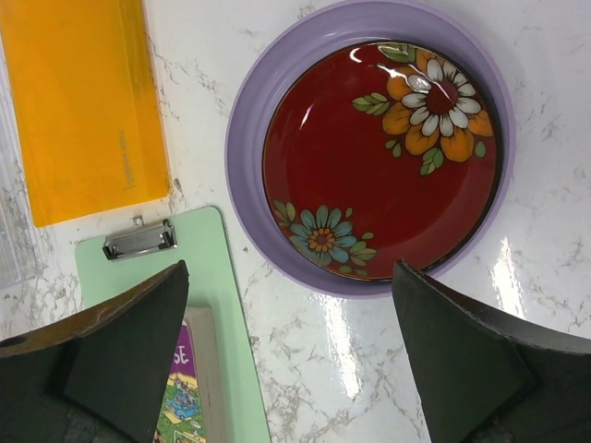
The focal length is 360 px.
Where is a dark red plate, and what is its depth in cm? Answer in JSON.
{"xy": [382, 157], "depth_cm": 24.6}
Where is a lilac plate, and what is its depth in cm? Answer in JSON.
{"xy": [342, 25], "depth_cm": 24.3}
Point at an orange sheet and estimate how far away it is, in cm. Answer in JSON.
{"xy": [85, 97], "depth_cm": 38.3}
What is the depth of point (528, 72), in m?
0.216
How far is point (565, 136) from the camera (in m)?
0.211
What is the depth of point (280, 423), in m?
0.316
